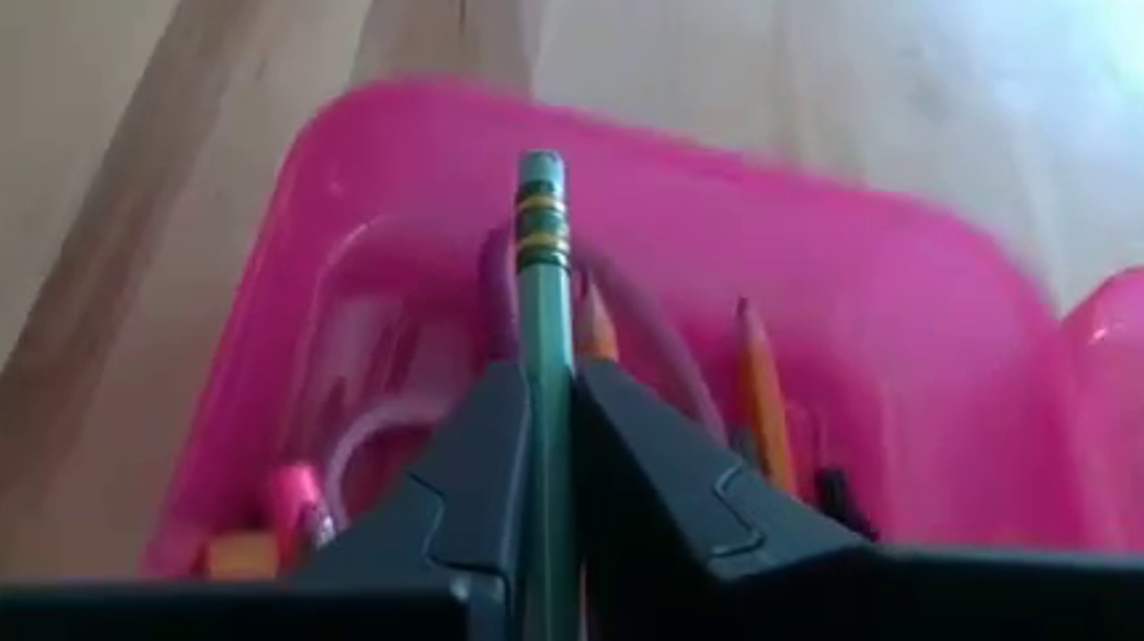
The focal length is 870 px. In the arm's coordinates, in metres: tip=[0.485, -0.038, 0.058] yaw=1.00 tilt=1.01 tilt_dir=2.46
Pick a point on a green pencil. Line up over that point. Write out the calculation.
Green pencil: at (541, 232)
Where the gripper would land: (464, 533)
Offset right in the picture ≈ -0.002 m
Offset up in the picture ≈ 0.019 m
Picture right, in the arm's axes = (cos(yaw), sin(yaw)) = (cos(1.00), sin(1.00)) = (0.540, 0.841)
Picture up, in the arm's axes = (-sin(yaw), cos(yaw)) = (-0.841, 0.540)
Move = offset right * picture right + offset up * picture up = -0.002 * (0.540, 0.841) + 0.019 * (-0.841, 0.540) = (-0.017, 0.009) m
Goal = tip + move = (0.485, -0.038) + (-0.017, 0.009) = (0.468, -0.029) m
Length of the move = sqrt((-0.017)^2 + 0.009^2) = 0.019 m
Already lined up (within 0.02 m)? 0.019 < 0.02, so yes
